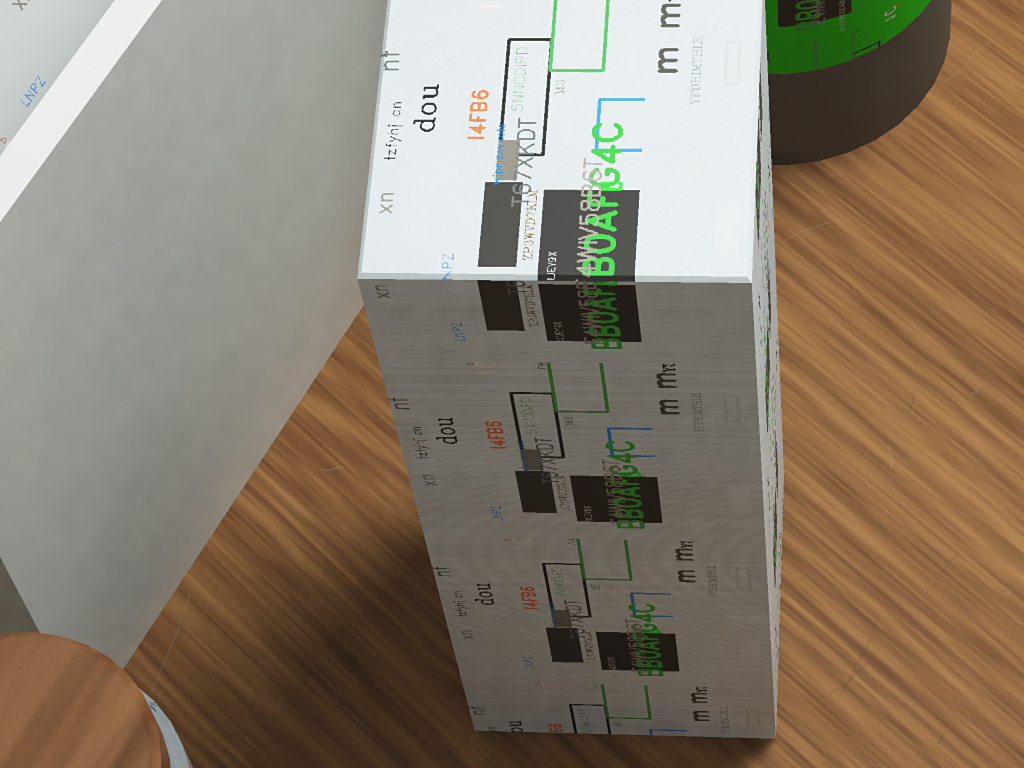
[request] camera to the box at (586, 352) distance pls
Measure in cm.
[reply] 57.4 cm
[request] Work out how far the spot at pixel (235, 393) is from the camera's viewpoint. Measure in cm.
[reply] 74.2 cm
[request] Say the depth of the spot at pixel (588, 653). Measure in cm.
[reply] 68.9 cm
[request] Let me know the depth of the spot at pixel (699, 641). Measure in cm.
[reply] 67.9 cm
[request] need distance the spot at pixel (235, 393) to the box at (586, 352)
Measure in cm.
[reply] 18.5 cm
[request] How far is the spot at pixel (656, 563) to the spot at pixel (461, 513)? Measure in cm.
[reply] 4.3 cm
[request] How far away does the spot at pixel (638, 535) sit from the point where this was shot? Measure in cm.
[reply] 63.7 cm
